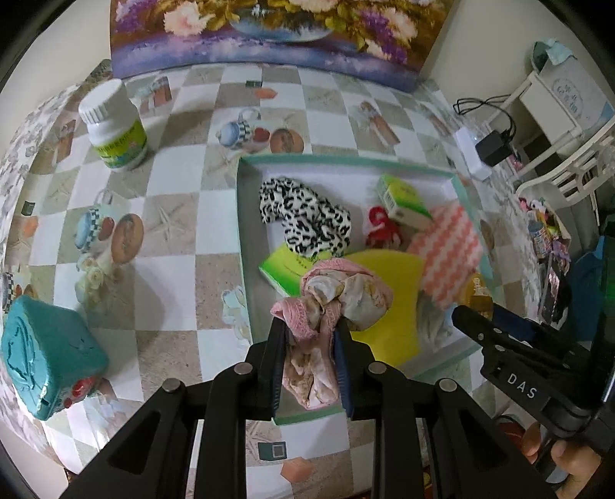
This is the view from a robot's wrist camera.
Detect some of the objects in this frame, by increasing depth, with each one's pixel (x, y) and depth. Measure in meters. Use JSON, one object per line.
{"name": "yellow cloth", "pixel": [393, 340], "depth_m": 0.167}
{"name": "black white spotted cloth", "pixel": [312, 225], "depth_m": 0.173}
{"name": "green yellow box", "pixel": [284, 269], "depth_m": 0.181}
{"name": "pink striped cloth", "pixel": [451, 250], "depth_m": 0.199}
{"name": "green yellow box", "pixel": [403, 204], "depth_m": 0.204}
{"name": "red toy", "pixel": [386, 234], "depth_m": 0.213}
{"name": "white tray", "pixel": [349, 182], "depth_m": 0.248}

